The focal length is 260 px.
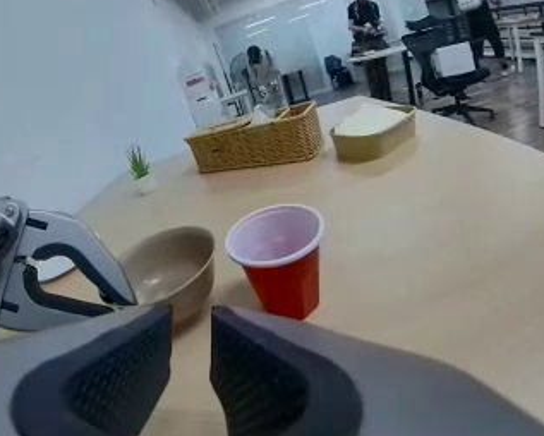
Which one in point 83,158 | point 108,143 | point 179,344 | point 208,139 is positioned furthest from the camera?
point 108,143

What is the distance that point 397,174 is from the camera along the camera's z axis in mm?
373

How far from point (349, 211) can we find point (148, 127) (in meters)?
1.471

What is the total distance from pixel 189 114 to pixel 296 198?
94.01 inches

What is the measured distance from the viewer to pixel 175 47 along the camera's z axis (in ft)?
7.991

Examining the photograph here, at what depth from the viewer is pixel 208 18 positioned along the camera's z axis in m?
4.085

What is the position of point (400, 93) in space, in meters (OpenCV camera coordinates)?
(1.865, -1.635, 3.366)

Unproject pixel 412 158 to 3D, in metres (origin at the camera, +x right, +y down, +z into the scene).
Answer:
(0.223, -0.085, 0.398)

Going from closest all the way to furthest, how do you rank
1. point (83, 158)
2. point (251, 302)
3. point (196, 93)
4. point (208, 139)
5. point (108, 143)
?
point (251, 302), point (208, 139), point (83, 158), point (108, 143), point (196, 93)

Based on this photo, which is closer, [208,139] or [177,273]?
[177,273]

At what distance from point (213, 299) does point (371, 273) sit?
0.487 feet

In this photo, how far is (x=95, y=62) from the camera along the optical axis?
0.935 metres

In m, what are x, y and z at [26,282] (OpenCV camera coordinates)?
(-0.164, 0.052, 0.127)

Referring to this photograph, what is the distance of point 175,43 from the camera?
2478 millimetres

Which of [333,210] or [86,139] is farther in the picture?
[86,139]

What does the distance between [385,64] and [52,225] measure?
3.734 meters

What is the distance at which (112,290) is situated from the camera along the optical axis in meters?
0.169

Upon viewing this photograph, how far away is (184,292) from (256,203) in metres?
0.246

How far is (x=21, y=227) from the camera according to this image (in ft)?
0.407

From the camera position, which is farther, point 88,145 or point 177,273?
point 88,145

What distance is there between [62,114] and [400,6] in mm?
5937

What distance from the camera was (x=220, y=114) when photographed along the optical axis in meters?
2.589

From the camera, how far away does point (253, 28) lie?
4249 millimetres
